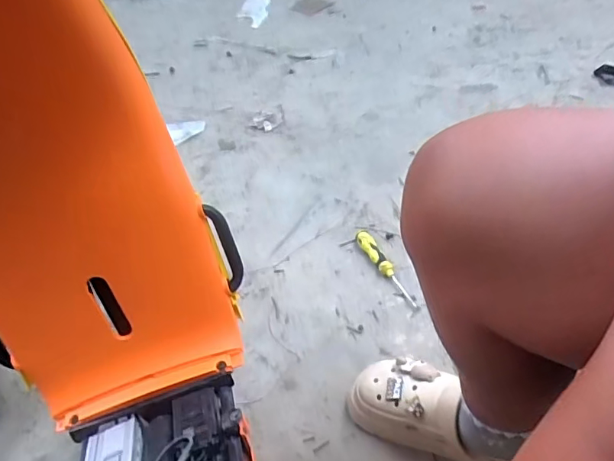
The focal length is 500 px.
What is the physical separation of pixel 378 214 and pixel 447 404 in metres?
0.485

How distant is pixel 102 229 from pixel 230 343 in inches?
9.33

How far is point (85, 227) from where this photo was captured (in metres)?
0.641

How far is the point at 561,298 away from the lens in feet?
1.020

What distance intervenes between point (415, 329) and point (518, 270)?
54.0 centimetres

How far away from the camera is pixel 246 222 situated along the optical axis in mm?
1066

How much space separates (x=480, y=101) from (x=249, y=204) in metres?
0.736

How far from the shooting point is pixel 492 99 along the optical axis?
1.350 meters

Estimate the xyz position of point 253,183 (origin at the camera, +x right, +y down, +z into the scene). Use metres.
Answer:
(-0.125, -0.109, 1.169)

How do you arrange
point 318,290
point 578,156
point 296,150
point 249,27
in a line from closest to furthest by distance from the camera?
point 578,156
point 318,290
point 296,150
point 249,27

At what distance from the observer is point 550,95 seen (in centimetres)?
137.9

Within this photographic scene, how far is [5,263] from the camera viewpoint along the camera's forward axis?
63.5 centimetres

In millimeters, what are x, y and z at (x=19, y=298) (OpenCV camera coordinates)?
(-371, 88, 652)

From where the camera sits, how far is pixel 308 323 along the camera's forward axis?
88.2 centimetres

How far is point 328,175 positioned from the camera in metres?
1.170

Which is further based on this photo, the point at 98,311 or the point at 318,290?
the point at 318,290

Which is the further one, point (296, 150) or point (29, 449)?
point (296, 150)

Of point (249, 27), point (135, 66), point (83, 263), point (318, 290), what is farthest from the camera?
point (249, 27)

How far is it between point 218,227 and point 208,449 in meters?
0.286

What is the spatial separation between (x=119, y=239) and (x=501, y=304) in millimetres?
496

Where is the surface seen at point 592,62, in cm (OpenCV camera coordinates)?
(83.3, -48.9, 147.3)

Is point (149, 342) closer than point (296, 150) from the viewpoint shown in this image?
Yes

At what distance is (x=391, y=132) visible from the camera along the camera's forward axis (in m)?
1.298
